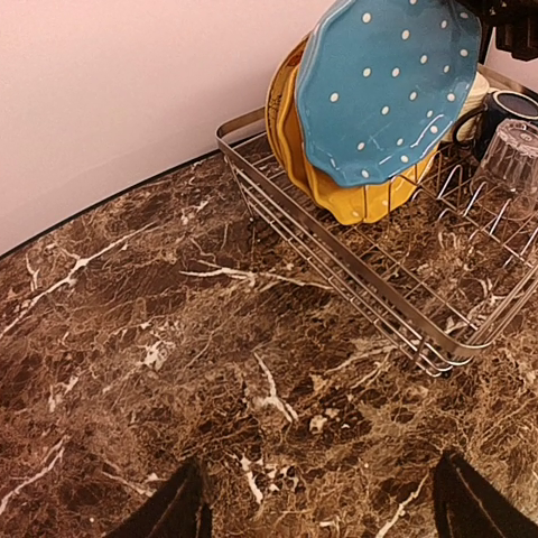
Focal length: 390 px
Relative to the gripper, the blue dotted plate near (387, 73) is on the right.
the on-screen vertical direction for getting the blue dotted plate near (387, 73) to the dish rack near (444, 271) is down
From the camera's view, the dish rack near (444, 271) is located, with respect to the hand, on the right.
